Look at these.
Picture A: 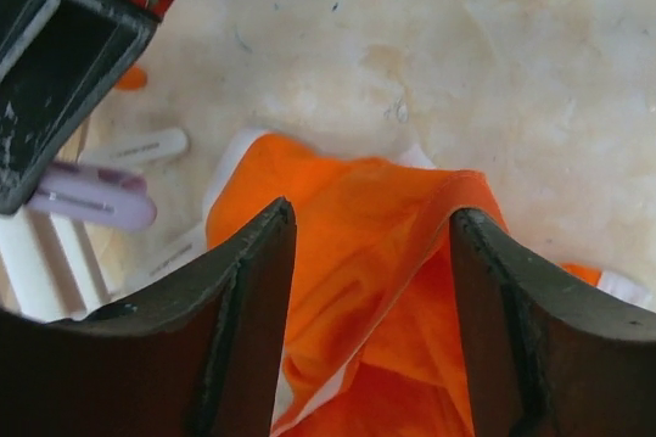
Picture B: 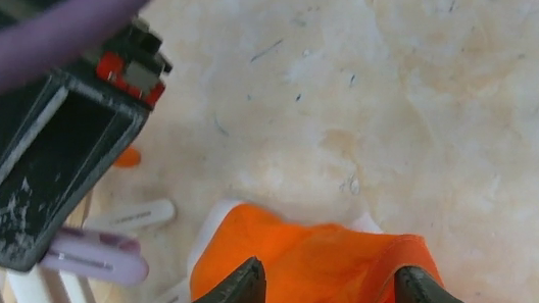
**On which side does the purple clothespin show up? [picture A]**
Left.

